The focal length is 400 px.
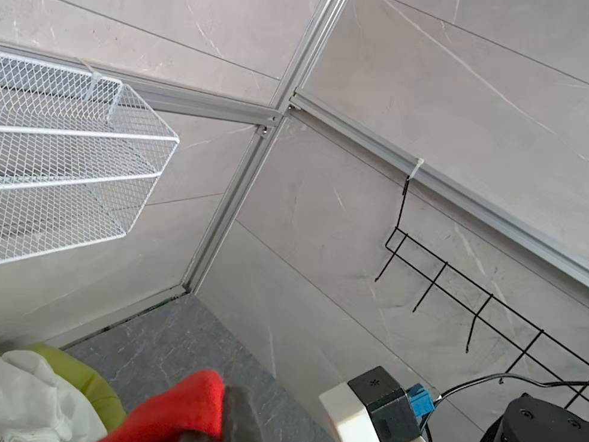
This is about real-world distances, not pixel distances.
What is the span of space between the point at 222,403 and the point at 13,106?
368 mm

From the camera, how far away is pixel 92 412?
19.09 inches

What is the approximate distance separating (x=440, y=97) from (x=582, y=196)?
24.0 cm

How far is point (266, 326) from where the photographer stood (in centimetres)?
91.2

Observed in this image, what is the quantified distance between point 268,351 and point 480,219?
1.613 ft

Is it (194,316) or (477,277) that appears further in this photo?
(194,316)

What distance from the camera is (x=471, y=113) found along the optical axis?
71.1 centimetres

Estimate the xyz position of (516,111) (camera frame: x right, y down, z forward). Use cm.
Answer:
(33.5, -16.3, 68.9)

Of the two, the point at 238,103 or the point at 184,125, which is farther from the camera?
the point at 238,103

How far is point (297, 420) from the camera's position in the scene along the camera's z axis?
791 mm

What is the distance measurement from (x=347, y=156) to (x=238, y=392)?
72.9 centimetres

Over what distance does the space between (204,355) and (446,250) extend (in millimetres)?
472

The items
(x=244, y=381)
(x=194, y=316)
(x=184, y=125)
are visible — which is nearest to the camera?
(x=184, y=125)

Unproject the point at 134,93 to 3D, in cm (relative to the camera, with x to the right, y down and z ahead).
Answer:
(-17.6, -13.1, 41.1)

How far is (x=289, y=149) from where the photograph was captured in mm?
840

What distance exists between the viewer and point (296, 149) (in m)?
0.834

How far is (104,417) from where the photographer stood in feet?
1.659

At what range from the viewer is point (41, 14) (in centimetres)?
32.8

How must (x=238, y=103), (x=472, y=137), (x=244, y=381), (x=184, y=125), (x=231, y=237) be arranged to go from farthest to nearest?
1. (x=231, y=237)
2. (x=244, y=381)
3. (x=472, y=137)
4. (x=238, y=103)
5. (x=184, y=125)

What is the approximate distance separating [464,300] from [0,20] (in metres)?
0.750

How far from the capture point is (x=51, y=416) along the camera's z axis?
0.380 metres

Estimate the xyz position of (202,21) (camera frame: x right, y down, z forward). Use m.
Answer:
(-0.125, -0.250, 0.510)
